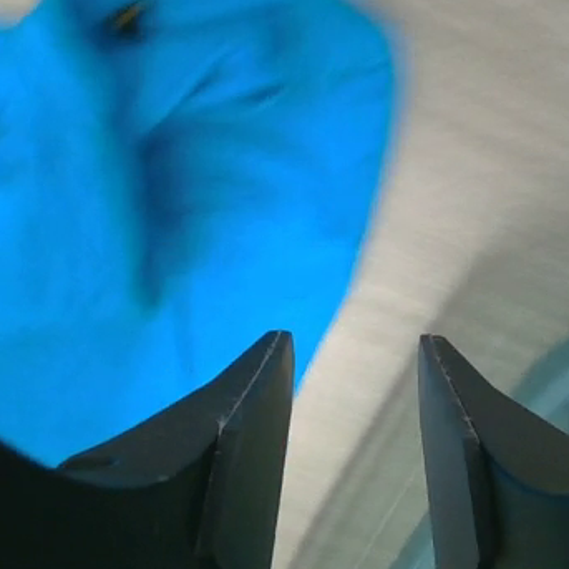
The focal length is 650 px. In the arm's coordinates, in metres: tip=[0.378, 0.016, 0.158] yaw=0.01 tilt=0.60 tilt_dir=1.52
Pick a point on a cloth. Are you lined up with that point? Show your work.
Cloth: pixel (102, 189)
Where the gripper would land if lowered straight down: (344, 220)
Offset right in the picture ≈ -0.101 m
Offset up in the picture ≈ 0.016 m
Picture right, in the arm's axes = (cos(yaw), sin(yaw)) = (cos(0.01), sin(0.01)) = (1.000, 0.010)
Picture up, in the arm's axes = (-sin(yaw), cos(yaw)) = (-0.010, 1.000)
Move = offset right × picture right + offset up × picture up = -0.101 × (1.000, 0.010) + 0.016 × (-0.010, 1.000) = (-0.101, 0.015) m
Goal = tip + move = (0.378, 0.016) + (-0.101, 0.015) = (0.277, 0.031) m
Length of the move = √((-0.101)² + 0.015²) = 0.102 m
Lined up (within 0.02 m)? 0.102 ≥ 0.02, so no
